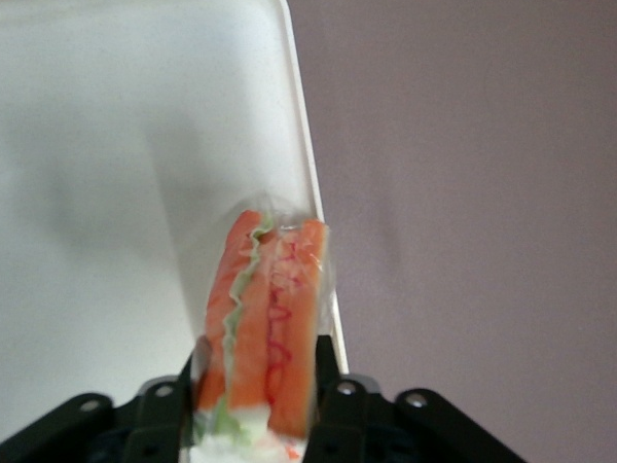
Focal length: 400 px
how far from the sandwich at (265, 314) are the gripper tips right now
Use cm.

It's 2.8 cm.

